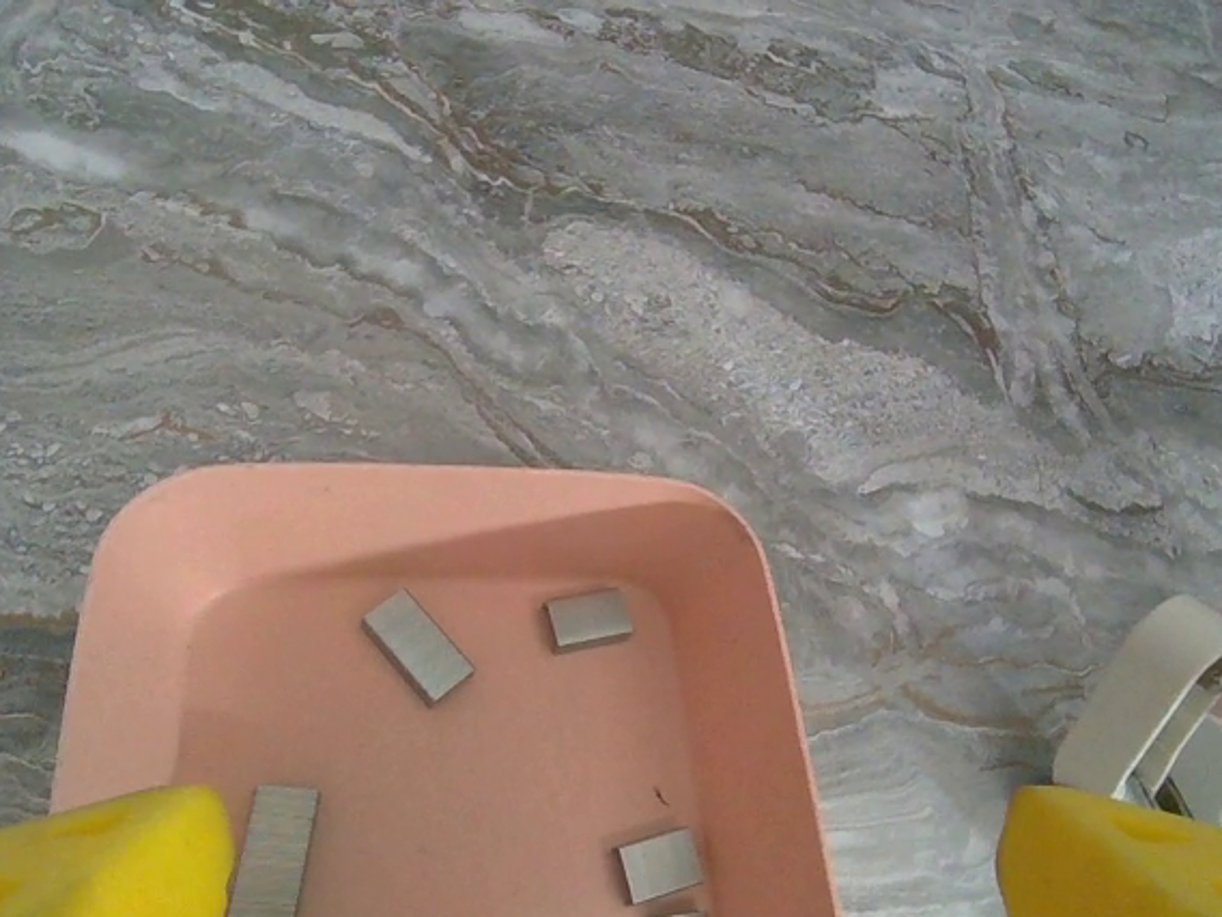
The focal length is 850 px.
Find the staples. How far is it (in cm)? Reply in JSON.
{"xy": [418, 644], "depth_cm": 19.3}
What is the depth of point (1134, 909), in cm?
7.0
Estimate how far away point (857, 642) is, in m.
0.233
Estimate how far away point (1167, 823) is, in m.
0.079
